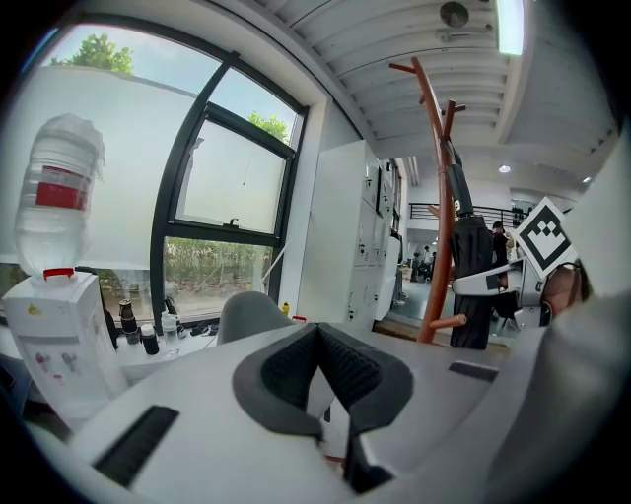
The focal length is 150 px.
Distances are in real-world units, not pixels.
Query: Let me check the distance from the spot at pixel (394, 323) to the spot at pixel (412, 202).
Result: 5.97 metres
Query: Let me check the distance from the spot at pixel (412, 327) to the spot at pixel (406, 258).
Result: 4.87 metres
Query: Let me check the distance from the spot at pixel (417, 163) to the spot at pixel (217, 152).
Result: 7.14 metres
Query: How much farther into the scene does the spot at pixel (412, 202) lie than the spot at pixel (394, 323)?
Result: 3.95 metres
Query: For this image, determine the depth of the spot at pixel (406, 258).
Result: 5.70 metres
